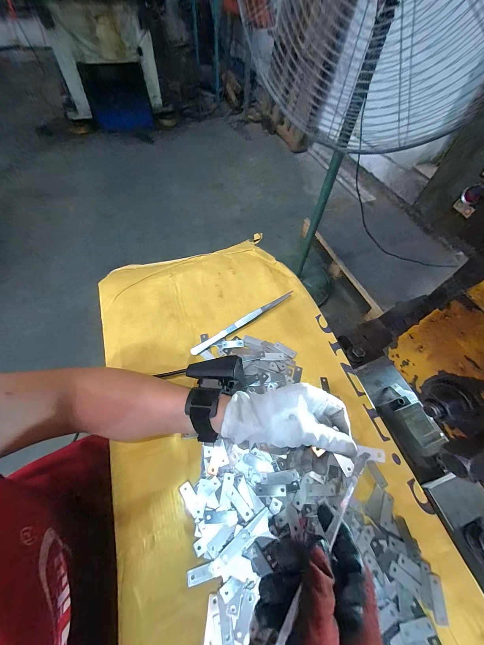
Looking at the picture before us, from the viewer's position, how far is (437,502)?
271 mm

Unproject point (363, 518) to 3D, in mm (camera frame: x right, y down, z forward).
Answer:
(136, 221, 268)

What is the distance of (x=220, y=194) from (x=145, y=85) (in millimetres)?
764

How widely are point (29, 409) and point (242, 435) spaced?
210mm

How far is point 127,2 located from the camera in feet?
3.733

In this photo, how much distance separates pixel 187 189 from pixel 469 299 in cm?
181.5

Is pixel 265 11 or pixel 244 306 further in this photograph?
pixel 265 11

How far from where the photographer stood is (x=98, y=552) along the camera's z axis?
33.2cm

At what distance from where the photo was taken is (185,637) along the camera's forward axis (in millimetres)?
218

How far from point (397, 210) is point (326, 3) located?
113.4 centimetres

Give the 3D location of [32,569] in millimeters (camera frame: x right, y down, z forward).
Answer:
(-164, 194, 186)

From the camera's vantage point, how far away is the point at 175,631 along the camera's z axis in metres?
0.219

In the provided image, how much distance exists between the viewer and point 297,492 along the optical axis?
27.3 cm

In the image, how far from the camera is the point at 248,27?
146.3 centimetres

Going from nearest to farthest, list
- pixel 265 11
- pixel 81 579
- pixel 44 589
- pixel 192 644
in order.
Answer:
pixel 44 589
pixel 192 644
pixel 81 579
pixel 265 11

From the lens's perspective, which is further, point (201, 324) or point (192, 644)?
point (201, 324)

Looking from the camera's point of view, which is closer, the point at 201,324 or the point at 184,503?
the point at 184,503

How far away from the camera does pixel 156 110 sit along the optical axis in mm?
1761

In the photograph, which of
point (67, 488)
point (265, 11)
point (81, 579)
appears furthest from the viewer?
point (265, 11)

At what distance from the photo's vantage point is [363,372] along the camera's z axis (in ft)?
1.131

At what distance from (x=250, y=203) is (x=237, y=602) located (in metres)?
1.830

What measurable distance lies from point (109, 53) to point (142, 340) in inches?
80.92

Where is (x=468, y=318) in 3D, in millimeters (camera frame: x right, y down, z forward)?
(136, -2, 143)
